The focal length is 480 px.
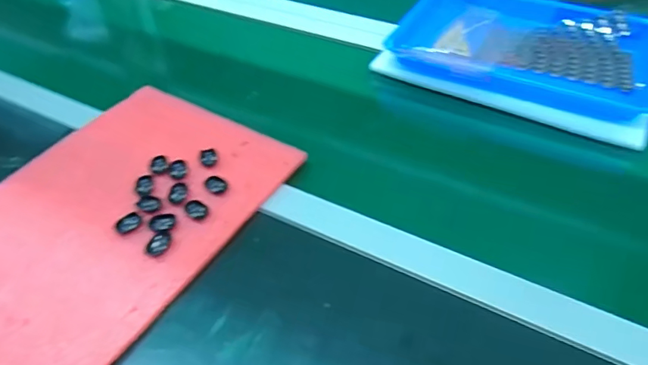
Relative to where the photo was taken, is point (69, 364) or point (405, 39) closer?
point (69, 364)

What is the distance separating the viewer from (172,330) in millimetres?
396

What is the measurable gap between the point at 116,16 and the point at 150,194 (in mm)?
687

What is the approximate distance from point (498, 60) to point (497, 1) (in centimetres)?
16.9

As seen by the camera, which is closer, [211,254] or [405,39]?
[211,254]

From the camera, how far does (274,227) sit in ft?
1.558

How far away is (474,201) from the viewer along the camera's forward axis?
1.029 meters

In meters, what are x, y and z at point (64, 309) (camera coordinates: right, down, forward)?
(-0.219, 0.107, 0.403)

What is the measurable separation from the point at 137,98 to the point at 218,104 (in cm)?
48.8

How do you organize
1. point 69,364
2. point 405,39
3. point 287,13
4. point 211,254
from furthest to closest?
1. point 287,13
2. point 405,39
3. point 211,254
4. point 69,364

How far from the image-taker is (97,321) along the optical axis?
1.305 feet

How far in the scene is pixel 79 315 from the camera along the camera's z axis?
0.401 m

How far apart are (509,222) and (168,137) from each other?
79.5 cm

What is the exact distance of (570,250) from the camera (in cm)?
102.5

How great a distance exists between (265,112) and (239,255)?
0.646 metres

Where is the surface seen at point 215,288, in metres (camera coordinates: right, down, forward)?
(-0.097, 0.094, 0.426)

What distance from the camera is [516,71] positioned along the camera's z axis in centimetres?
63.0

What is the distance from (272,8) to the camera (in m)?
0.914

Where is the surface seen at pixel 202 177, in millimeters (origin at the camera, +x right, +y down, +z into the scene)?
(-129, -5, 509)

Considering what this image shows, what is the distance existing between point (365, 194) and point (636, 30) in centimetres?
57.8

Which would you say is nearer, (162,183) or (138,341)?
(138,341)

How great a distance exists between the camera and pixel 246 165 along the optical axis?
1.726ft

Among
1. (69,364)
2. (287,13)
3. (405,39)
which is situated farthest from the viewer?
(287,13)
